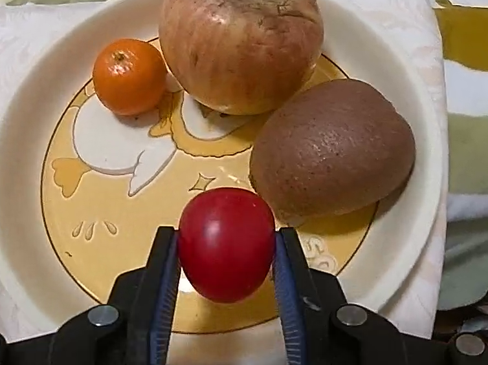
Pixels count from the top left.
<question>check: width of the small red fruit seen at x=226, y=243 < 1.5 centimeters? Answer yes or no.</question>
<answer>no</answer>
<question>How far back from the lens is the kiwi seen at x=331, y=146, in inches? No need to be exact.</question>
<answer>5 inches</answer>
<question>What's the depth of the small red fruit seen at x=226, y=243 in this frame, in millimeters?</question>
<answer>106 millimeters</answer>
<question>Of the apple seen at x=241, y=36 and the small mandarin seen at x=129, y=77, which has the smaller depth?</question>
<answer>the apple</answer>
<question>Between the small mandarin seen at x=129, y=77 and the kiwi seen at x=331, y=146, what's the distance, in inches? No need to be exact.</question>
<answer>4 inches</answer>
